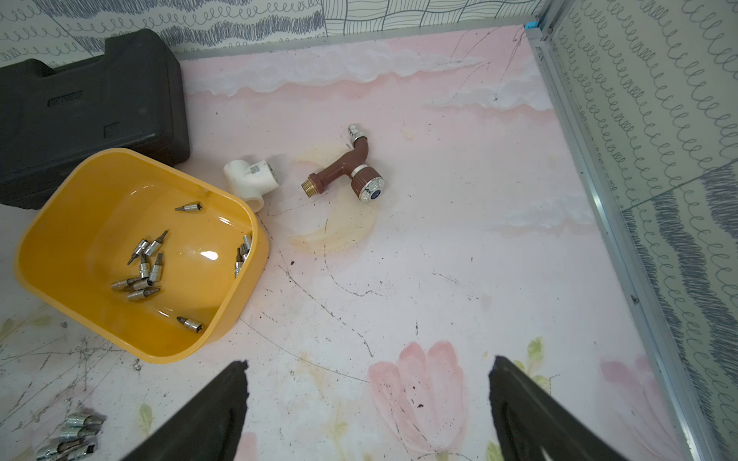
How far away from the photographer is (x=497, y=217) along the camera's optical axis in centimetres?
33.4

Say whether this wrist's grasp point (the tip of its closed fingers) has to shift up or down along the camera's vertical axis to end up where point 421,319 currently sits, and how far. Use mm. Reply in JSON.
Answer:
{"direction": "down", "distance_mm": 52}

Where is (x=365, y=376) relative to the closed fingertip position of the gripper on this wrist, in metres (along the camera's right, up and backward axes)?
(-0.001, -0.105, -0.189)

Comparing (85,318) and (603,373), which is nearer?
(85,318)

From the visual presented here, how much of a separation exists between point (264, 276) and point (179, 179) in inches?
5.67

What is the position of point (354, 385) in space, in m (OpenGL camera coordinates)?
(-0.011, -0.164, -0.282)

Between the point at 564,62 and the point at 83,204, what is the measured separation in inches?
29.54

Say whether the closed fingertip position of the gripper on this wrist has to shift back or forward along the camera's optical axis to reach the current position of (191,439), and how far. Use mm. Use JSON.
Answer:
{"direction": "back", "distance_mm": 29}

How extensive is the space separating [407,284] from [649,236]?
0.34 meters

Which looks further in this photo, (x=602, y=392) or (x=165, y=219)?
(x=165, y=219)

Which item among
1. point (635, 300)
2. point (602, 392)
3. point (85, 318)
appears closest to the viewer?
point (85, 318)

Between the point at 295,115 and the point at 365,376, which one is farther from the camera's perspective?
the point at 295,115

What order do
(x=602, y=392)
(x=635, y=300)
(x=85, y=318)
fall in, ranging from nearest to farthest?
(x=85, y=318)
(x=602, y=392)
(x=635, y=300)

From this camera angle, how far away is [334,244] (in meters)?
0.33

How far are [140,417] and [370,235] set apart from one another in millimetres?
314

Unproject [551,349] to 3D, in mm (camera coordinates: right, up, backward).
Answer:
(206, -129, -287)

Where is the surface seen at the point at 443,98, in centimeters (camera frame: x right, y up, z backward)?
(11.9, 18.0, -39.3)

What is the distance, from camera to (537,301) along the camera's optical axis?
0.991 feet

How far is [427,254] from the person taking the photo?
32.3cm

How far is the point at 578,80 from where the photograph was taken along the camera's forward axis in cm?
43.1

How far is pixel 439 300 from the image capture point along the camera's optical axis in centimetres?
30.6

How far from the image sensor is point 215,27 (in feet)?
1.40

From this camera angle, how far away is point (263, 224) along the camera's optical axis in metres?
0.34

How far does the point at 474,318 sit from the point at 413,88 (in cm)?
31.8

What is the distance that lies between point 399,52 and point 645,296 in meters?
0.47

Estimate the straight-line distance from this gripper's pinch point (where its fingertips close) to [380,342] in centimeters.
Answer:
21.3

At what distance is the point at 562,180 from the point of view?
13.66 inches
